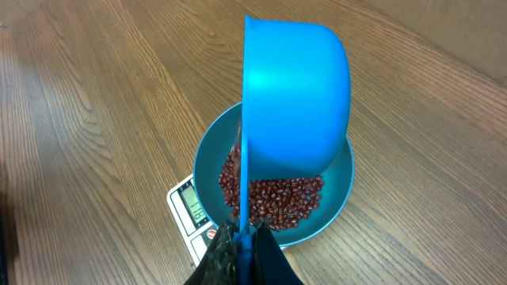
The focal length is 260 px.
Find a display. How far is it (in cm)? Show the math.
Pixel: (187, 196)
Edges: (186, 188), (200, 221)
Size in pixels = √((200 − 186)² + (221 − 188)²) = 36 px
Actual size ≈ 5.1 cm
Depth = focal length × actual size ÷ size in pixels = 260 × 5.1 ÷ 36 = 36.8 cm
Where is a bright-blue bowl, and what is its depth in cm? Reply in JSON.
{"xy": [219, 138], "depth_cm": 31.7}
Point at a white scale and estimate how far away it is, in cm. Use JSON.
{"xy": [196, 226], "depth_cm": 34.1}
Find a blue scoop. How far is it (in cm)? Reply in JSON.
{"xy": [296, 75], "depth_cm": 9.8}
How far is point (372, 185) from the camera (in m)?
0.334
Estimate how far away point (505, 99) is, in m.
0.348
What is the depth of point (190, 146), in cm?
41.6
